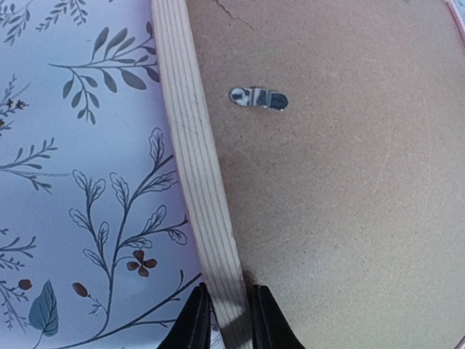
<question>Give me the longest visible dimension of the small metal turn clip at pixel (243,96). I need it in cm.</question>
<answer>It measures roughly 2.6 cm.</answer>
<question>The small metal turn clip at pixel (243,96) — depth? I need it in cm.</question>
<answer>The camera is 10.0 cm from the small metal turn clip at pixel (243,96).</answer>
